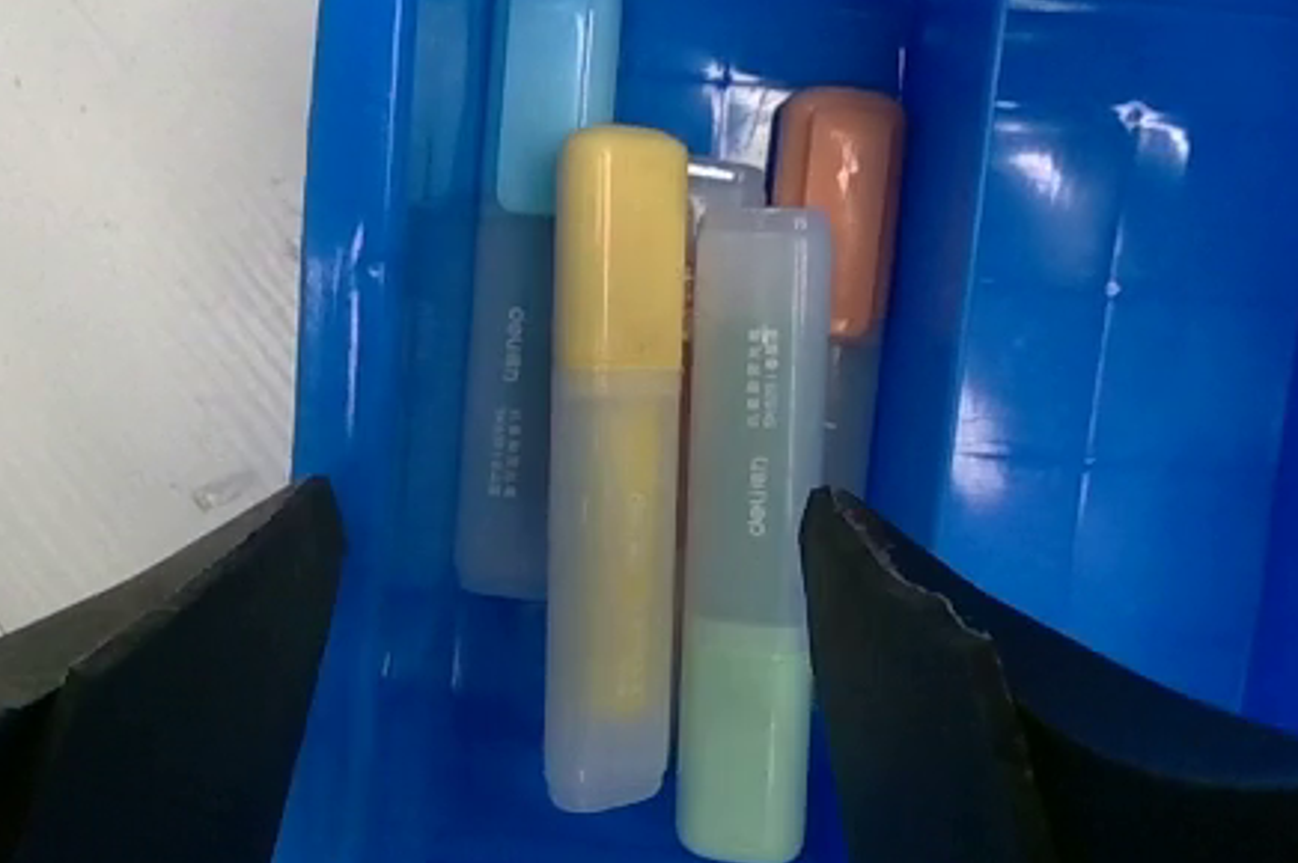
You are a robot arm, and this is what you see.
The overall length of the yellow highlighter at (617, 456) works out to 12 centimetres.
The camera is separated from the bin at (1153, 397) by 23 centimetres.
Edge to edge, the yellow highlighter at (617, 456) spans 2 centimetres.
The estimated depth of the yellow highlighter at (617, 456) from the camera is 20 centimetres.
